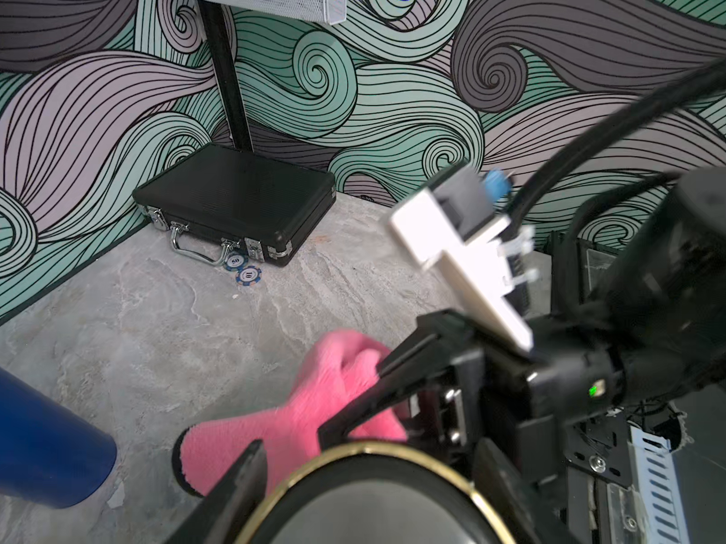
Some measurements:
1. Any idea how far the black case at (232, 202) is from the pink cloth at (280, 425)?
Roughly 45.0 centimeters.
2. In three-dimensional space, how far apart are the spot at (657, 516) and the spot at (124, 135)?
It comes to 88.9 centimeters.
3. If I drew a straight line from the spot at (531, 111) to the spot at (485, 70), how long would it be?
That's roughly 9.8 centimeters.
4. The spot at (33, 212) is how far from the spot at (110, 327)?
They're about 21.4 centimeters apart.
5. What distance is the pink cloth at (280, 425) from the camera at?
Looks like 15.5 centimeters.
6. Identify the one closer to the camera: the spot at (110, 327) or the black case at (232, 202).
It looks like the spot at (110, 327) is nearer.
7. Guess how far the spot at (657, 516) is from the lens.
Somewhere near 29.5 centimeters.
